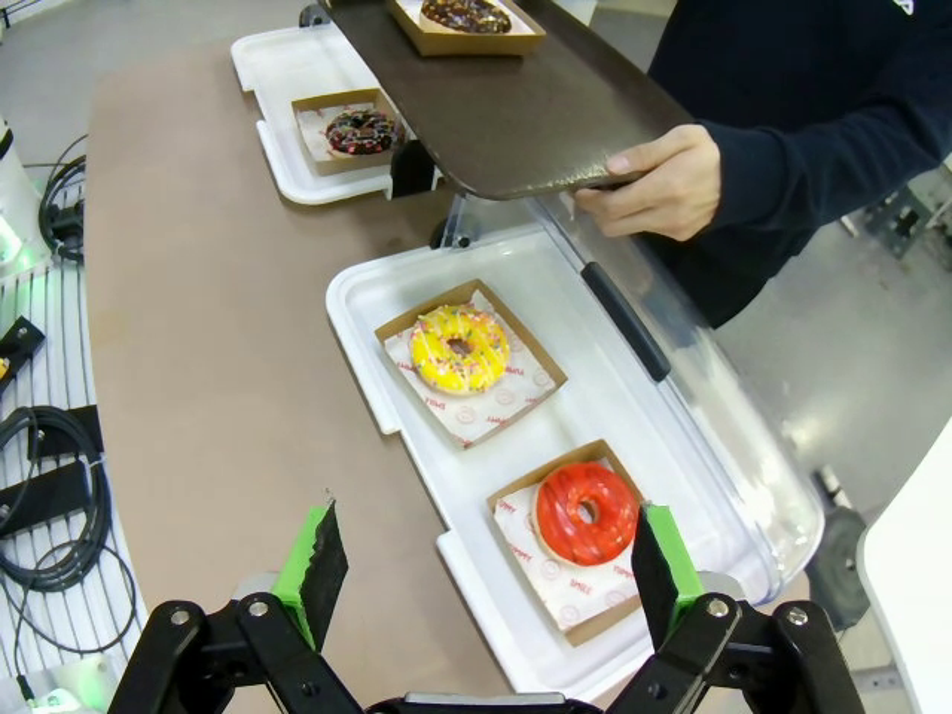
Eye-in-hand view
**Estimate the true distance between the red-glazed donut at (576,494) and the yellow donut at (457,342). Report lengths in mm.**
178 mm

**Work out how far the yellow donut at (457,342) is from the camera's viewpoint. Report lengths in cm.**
50.8 cm

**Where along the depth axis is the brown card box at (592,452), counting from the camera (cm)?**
48.1 cm

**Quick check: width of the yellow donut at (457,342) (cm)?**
9.4 cm

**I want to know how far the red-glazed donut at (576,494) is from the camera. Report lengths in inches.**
17.7 in

